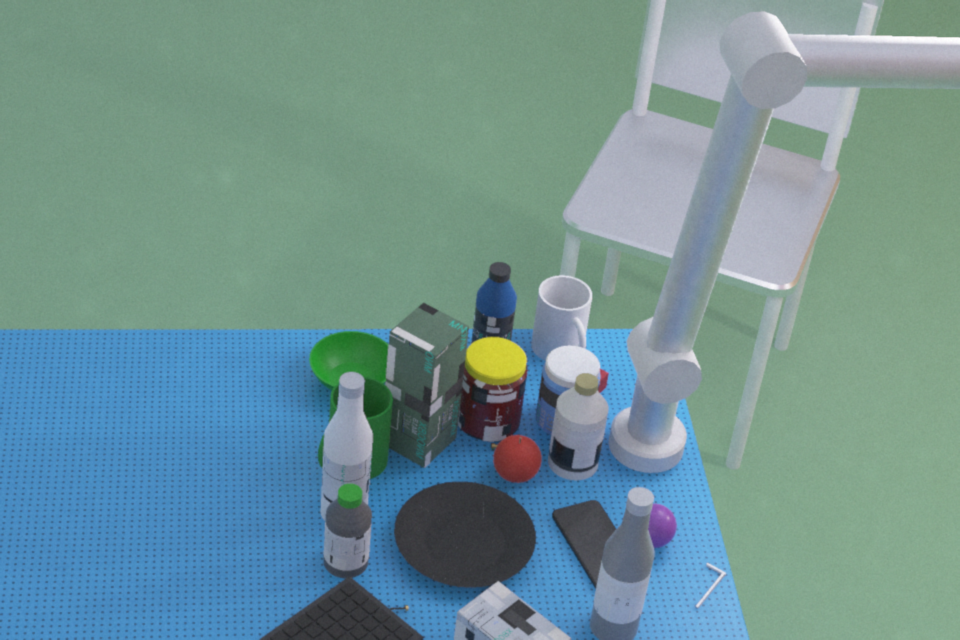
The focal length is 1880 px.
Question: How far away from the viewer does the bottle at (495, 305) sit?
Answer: It's about 8.4 feet away.

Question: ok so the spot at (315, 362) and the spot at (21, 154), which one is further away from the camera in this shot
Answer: The spot at (21, 154), it's more distant.

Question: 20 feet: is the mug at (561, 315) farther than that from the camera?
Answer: no

